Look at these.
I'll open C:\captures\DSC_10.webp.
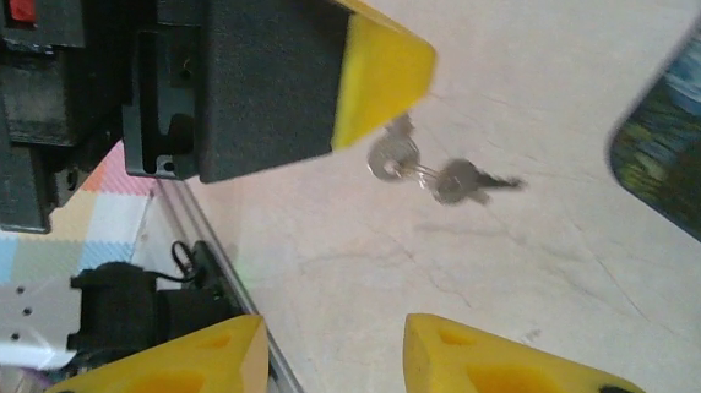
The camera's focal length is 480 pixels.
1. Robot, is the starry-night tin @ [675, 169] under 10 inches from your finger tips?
yes
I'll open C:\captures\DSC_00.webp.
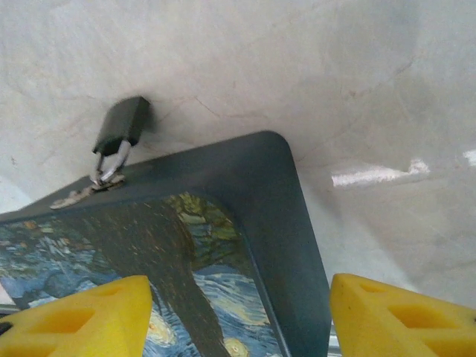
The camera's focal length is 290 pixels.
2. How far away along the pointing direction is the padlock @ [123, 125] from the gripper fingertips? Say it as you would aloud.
three inches
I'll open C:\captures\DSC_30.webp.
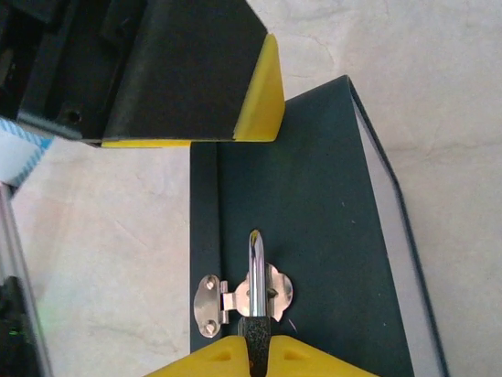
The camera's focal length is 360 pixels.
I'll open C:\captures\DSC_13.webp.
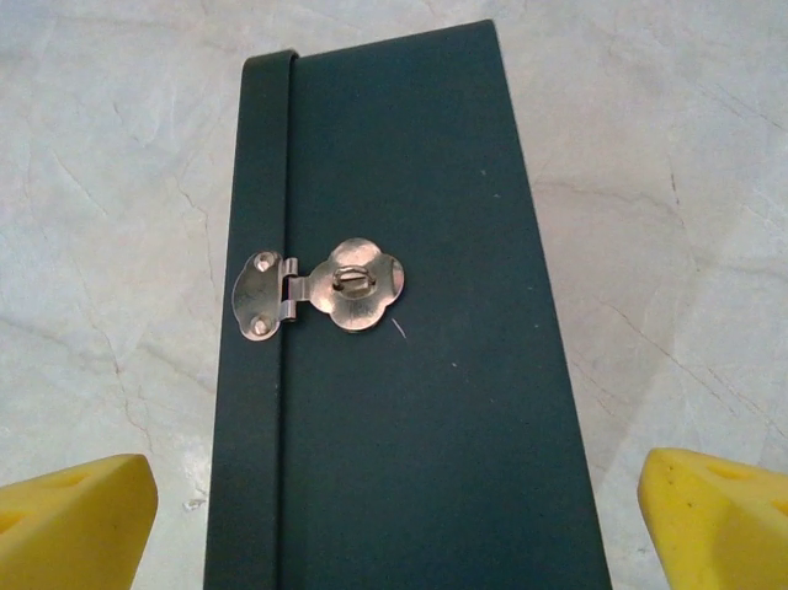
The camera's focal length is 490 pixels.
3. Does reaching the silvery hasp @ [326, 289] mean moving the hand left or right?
left
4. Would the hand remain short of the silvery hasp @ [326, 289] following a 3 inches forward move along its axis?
no
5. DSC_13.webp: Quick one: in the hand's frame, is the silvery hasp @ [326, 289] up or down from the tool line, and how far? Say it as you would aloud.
one inch up
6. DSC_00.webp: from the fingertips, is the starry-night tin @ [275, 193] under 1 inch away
no
